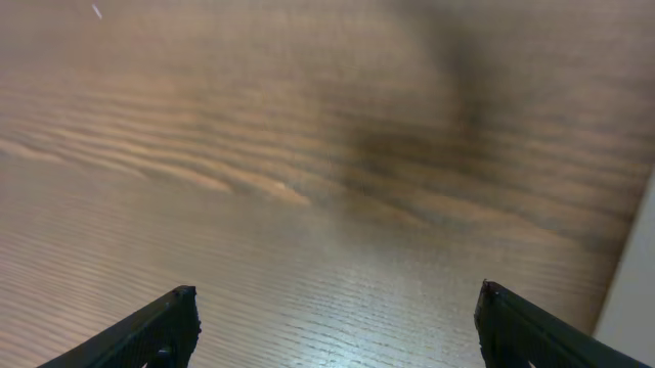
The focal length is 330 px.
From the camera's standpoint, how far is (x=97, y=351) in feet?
0.202

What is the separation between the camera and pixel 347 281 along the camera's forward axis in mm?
206

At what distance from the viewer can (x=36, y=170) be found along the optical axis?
27.5cm

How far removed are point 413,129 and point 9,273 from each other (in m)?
0.330

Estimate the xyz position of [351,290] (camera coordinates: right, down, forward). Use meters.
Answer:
(0.013, 0.065, 0.205)

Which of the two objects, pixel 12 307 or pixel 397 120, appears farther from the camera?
pixel 12 307

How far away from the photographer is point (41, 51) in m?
0.296

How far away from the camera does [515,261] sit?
0.619 feet

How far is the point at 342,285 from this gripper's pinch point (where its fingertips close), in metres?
0.115

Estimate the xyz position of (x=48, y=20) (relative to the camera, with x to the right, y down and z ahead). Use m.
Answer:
(-0.258, -0.150, 0.301)

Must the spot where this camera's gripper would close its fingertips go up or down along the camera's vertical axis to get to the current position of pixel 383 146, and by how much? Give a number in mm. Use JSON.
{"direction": "up", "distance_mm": 59}

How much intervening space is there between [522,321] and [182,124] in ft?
0.816

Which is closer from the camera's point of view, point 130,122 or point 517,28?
point 517,28

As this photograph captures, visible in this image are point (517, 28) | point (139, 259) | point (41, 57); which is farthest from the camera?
point (41, 57)

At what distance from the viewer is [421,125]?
8.39 inches

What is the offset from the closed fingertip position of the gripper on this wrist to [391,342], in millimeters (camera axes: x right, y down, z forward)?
(37, 59, 100)

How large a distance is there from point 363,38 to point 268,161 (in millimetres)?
109

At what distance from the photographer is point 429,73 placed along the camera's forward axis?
8.57 inches

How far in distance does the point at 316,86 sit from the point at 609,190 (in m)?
0.188

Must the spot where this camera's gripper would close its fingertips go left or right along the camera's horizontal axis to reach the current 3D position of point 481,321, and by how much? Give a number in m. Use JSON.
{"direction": "right", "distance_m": 0.041}

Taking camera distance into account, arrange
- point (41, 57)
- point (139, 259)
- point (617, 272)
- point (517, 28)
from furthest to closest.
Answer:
point (41, 57), point (139, 259), point (517, 28), point (617, 272)

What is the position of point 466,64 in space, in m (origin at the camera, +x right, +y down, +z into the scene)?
(0.087, -0.078, 0.214)

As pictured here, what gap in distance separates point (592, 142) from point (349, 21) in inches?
6.77

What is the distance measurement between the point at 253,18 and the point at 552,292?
271mm

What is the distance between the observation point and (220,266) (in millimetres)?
226

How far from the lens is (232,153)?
0.238 meters

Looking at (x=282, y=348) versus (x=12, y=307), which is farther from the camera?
(x=12, y=307)
